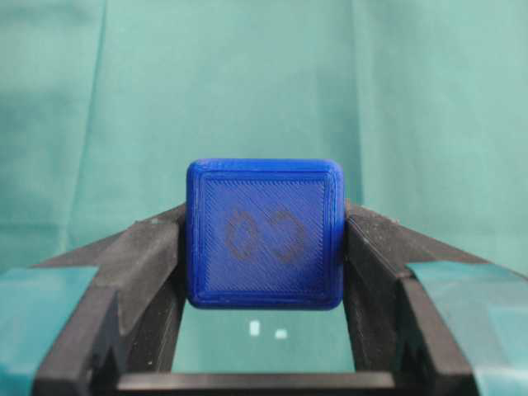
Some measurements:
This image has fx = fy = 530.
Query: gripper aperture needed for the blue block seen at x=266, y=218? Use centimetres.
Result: The blue block seen at x=266, y=218: about 4 centimetres.
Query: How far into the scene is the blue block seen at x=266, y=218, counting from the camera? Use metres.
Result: 0.14 metres.
